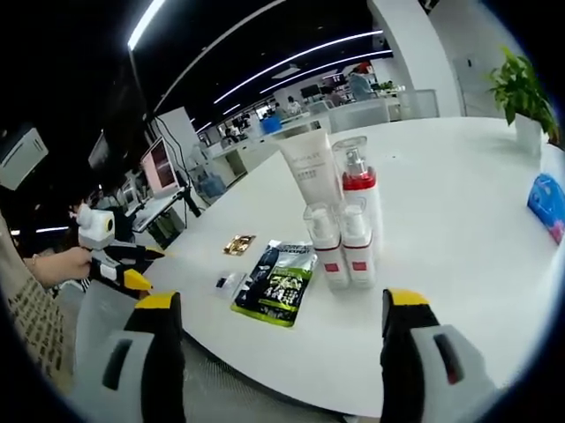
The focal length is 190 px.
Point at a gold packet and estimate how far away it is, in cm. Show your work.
Pixel: (237, 244)
Endpoints: (230, 254), (249, 235)
Apparent size = √((249 − 230)² + (254 − 235)²) = 27 px
Actual size ≈ 6.3 cm
Depth = focal length × actual size ÷ apparent size = 190 × 6.3 ÷ 27 = 44.3 cm
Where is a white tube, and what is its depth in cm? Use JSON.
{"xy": [312, 174], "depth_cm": 20.6}
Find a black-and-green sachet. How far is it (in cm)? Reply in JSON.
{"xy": [279, 285], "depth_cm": 26.6}
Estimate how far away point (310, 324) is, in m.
0.19
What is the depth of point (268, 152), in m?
2.79
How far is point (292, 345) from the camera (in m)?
0.18
